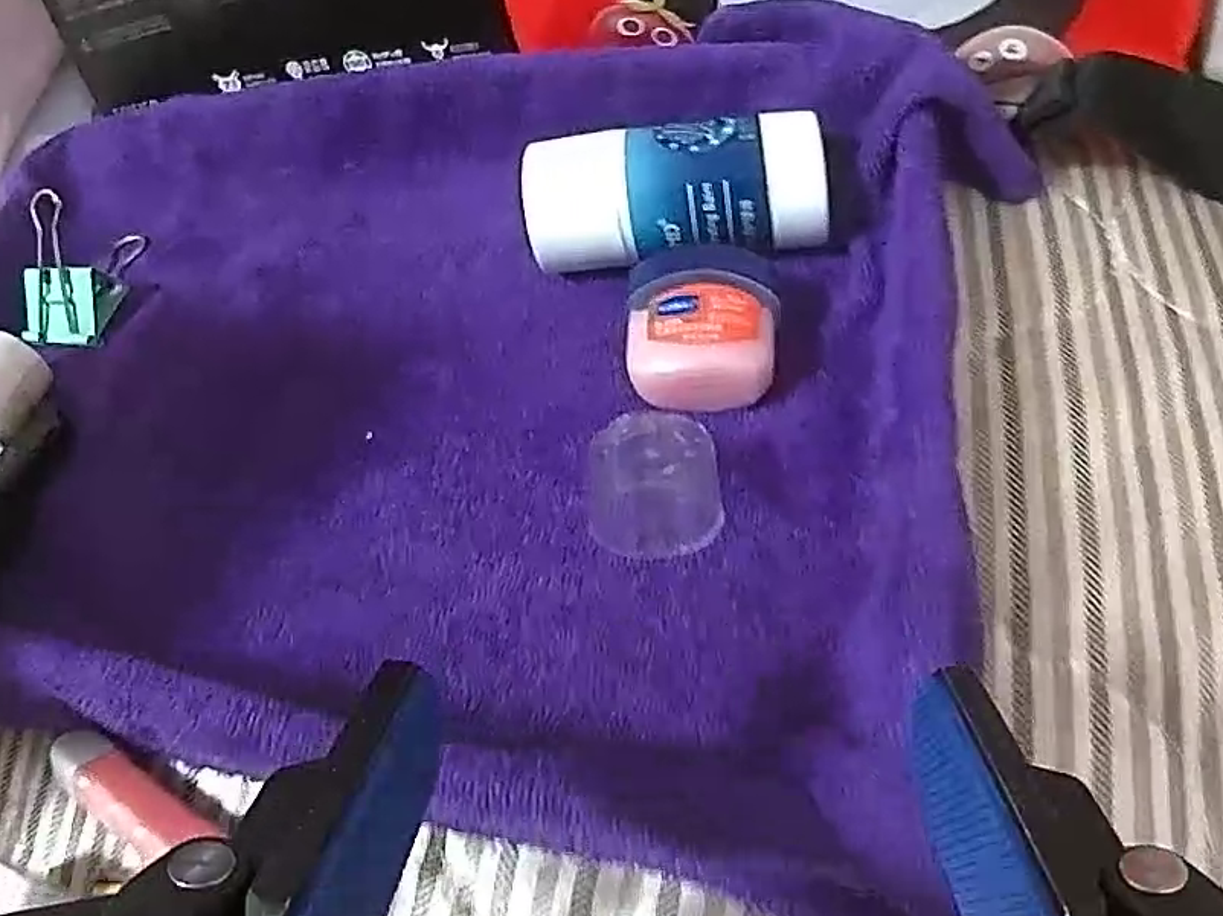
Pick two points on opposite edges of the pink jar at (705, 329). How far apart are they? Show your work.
Real size ≈ 3.3 cm
Opposite edges: (629, 329), (775, 329)
Size in the image = 775 - 629 = 146 px
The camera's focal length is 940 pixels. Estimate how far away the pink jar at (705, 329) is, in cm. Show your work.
Distance = focal length * real size / size in the image = 940 * 3.3 / 146 = 21.2 cm
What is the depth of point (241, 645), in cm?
19.8
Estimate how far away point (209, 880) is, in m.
0.07
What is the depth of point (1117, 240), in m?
0.24
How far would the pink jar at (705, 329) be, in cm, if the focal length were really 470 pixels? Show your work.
Distance = focal length * real size / size in the image = 470 * 3.3 / 146 = 10.6 cm
